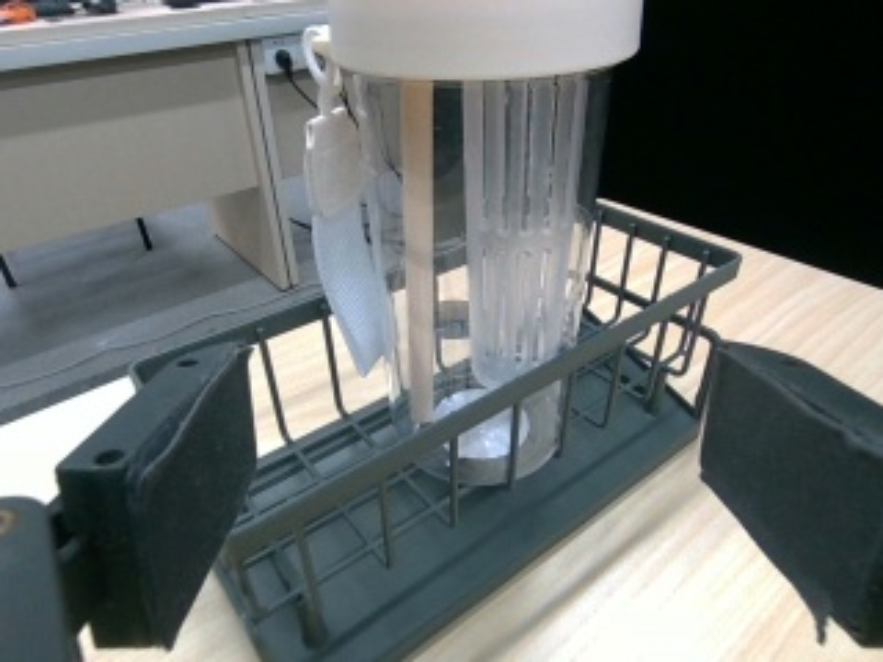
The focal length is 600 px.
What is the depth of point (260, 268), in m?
1.836
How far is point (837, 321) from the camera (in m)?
0.394
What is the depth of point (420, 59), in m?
0.140
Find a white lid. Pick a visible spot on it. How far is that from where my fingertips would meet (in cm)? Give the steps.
Where the fingertips would meet: pixel (481, 371), depth ~ 11.4 cm
White lid: pixel (429, 39), depth ~ 13.6 cm
Forward = object depth - fingertip depth = 13.6 - 11.4 = 2.2 cm
Right of the fingertips ~ -1.0 cm
Down from the fingertips ~ -7.4 cm
Straight-line distance = sqrt(forward**2 + right**2 + down**2) = sqrt(2.2**2 + (-1.0)**2 + (-7.4)**2) = 7.8 cm
